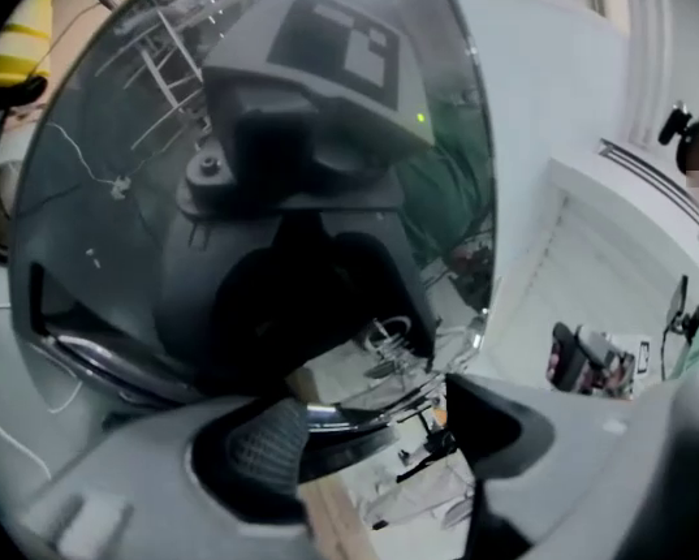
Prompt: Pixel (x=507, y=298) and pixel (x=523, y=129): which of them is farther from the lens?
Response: Pixel (x=507, y=298).

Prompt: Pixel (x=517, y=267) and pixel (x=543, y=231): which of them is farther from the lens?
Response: Pixel (x=517, y=267).

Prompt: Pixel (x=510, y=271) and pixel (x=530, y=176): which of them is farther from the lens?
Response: Pixel (x=510, y=271).

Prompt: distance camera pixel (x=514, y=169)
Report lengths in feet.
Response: About 2.9 ft.

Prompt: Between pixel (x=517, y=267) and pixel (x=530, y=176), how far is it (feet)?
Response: About 4.3 ft.

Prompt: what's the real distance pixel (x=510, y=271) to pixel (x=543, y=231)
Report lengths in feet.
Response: About 2.5 ft.

